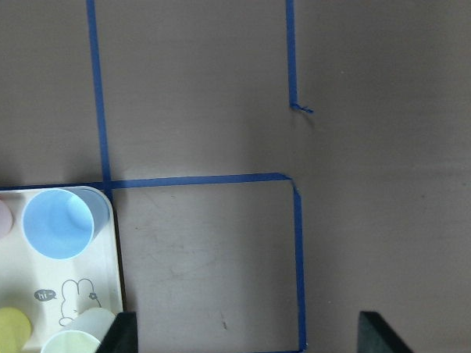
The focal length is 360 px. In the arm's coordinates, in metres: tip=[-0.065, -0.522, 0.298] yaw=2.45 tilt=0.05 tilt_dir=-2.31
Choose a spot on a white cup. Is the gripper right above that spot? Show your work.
White cup: pixel (69, 349)
Where the gripper would land: (234, 219)
Offset right in the picture ≈ -0.210 m
Offset up in the picture ≈ -0.156 m
Picture right, in the arm's axes = (cos(yaw), sin(yaw)) = (cos(2.45), sin(2.45)) = (-0.770, 0.638)
Picture up, in the arm's axes = (-sin(yaw), cos(yaw)) = (-0.638, -0.770)
Move = offset right · picture right + offset up · picture up = -0.210 · (-0.770, 0.638) + (-0.156) · (-0.638, -0.770) = (0.261, -0.014) m
New position = tip + move = (-0.065, -0.522) + (0.261, -0.014) = (0.196, -0.536) m
Distance to move = √(0.261² + (-0.014)²) = 0.261 m
Lined up (within 0.02 m)? 0.261 ≥ 0.02, so no
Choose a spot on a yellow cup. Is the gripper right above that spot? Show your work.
Yellow cup: pixel (1, 332)
Where the gripper would land: (234, 219)
Offset right in the picture ≈ -0.272 m
Offset up in the picture ≈ -0.117 m
Picture right, in the arm's axes = (cos(yaw), sin(yaw)) = (cos(2.45), sin(2.45)) = (-0.770, 0.638)
Picture up, in the arm's axes = (-sin(yaw), cos(yaw)) = (-0.638, -0.770)
Move = offset right · picture right + offset up · picture up = -0.272 · (-0.770, 0.638) + (-0.117) · (-0.638, -0.770) = (0.284, -0.083) m
New position = tip + move = (-0.065, -0.522) + (0.284, -0.083) = (0.219, -0.605) m
Distance to move = √(0.284² + (-0.083)²) = 0.296 m
Lined up (within 0.02 m)? 0.296 ≥ 0.02, so no
